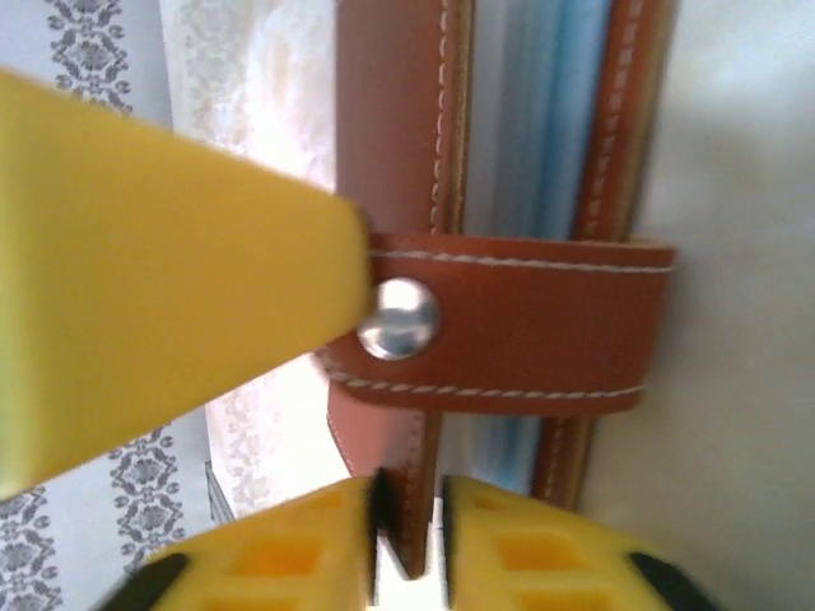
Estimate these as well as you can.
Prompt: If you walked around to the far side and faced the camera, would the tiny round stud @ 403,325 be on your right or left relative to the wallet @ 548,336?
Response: Right

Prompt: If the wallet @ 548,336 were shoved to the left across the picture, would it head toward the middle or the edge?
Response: The middle

